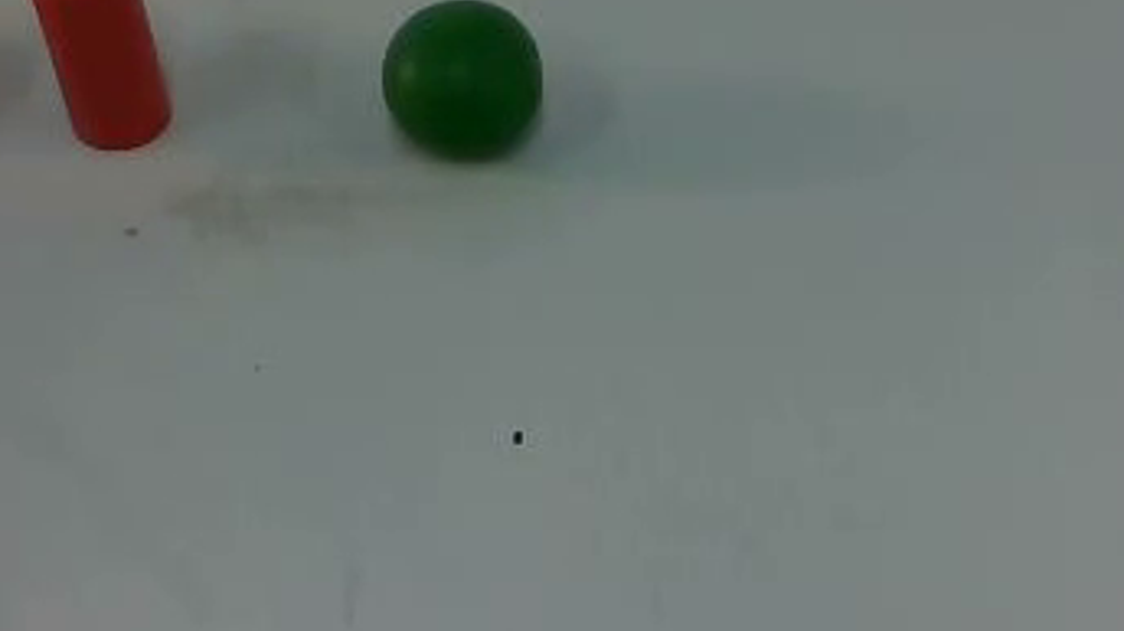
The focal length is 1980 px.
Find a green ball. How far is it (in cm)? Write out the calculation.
Location: (459, 67)
Endpoints: (383, 80), (540, 80)
Apparent size = 540 - 383 = 157 px
Real size ≈ 4.3 cm
Distance = focal length * real size / apparent size = 1980 * 4.3 / 157 = 54.2 cm
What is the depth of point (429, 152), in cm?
56.6
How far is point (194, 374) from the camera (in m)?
0.52
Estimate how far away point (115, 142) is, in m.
0.57
